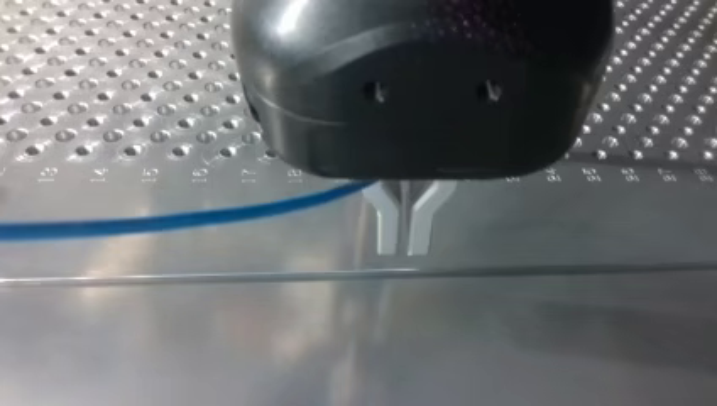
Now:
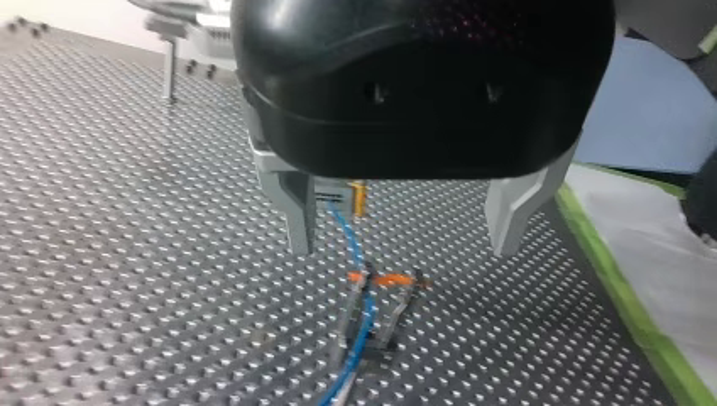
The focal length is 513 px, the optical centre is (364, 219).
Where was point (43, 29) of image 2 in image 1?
out of view
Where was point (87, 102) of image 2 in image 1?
out of view
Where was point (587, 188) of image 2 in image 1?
out of view
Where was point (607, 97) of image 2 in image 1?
out of view
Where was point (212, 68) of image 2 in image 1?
out of view
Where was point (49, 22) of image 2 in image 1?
out of view
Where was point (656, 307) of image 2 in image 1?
out of view
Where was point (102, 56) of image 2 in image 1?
out of view
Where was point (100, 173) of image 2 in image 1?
out of view
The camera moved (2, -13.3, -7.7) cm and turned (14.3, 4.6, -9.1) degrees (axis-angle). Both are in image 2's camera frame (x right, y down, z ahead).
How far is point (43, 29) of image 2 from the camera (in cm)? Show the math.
Same point in image 1: out of view, so can't triangulate
Estimated depth ~ 75.2 cm
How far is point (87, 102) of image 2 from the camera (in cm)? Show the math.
Same point in image 1: out of view, so can't triangulate
Estimated depth ~ 61.6 cm
